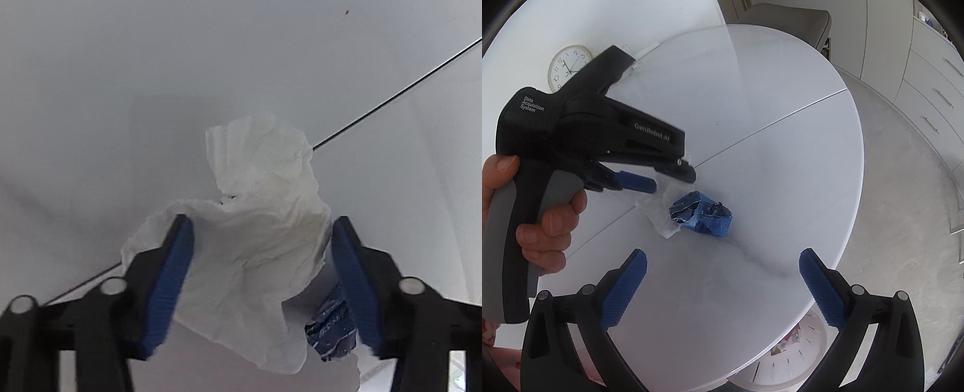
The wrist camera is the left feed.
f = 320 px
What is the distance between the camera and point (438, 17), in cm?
13.3 cm.

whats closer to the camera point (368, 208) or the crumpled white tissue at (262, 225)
The crumpled white tissue at (262, 225).

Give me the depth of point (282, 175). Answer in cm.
10.6 cm.

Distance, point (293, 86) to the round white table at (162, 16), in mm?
62 mm.

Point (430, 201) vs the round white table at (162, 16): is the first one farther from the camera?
Yep.

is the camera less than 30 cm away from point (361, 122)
Yep.

